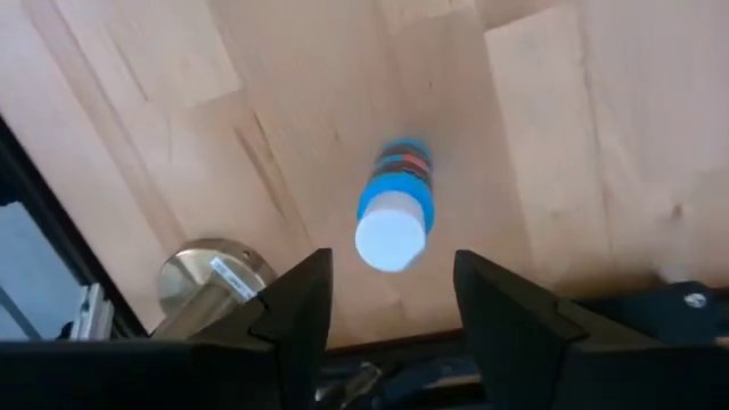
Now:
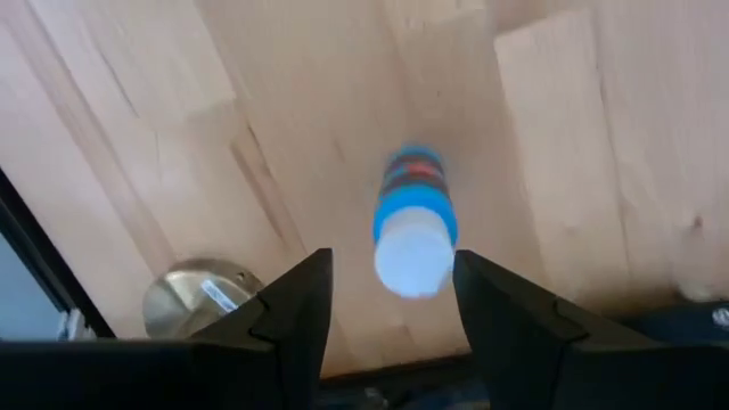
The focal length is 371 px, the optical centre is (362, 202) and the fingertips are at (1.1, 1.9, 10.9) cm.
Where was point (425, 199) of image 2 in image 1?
[405, 185]
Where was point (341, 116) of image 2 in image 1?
[337, 105]
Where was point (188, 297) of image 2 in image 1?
[198, 273]
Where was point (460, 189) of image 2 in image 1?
[448, 174]
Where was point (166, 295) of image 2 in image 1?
[178, 272]
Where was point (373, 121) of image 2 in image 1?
[367, 110]
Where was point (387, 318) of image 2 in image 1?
[382, 295]
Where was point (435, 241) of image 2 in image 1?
[411, 221]
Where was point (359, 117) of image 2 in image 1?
[354, 106]
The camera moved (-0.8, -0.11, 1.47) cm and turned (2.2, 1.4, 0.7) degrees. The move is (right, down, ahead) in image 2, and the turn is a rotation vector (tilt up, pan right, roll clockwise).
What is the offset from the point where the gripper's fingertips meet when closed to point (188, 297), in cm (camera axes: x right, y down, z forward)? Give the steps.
Match in image 1: (198, 273)
Lens distortion: small
Without the rotation = (198, 273) rotated by (-2.2, -1.4, -0.7) degrees = (187, 291)
Disparity in y = 291 − 297 = -6 px, too small to triangulate
Depth by eye ≈ 25.1 cm
Right of the camera = (x − centre x) × depth / focal length = (188 − 362) × 25.1 / 371 = -11.8 cm
Down from the camera = (y − centre y) × depth / focal length = (297 − 202) × 25.1 / 371 = 6.4 cm
Offset = (right, down, depth) − fingertips = (-11.8, 6.4, 25.1) − (1.1, 1.9, 10.9) = (-12.9, 4.5, 14.2) cm
Is that point where the fingertips would close? no
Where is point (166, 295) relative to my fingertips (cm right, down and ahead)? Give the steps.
Match in image 1: (178, 272)
Lens distortion: small
Without the rotation = (178, 272) rotated by (-2.2, -1.4, -0.7) degrees = (166, 290)
Disparity in y = 290 − 295 = -5 px, too small to triangulate
Depth by eye ≈ 25.5 cm
Right of the camera ≈ -13.6 cm
Down from the camera ≈ 6.5 cm
Offset = (right, down, depth) − fingertips = (-13.6, 6.5, 25.5) − (1.1, 1.9, 10.9) = (-14.7, 4.6, 14.6) cm
Is that point where the fingertips would close? no
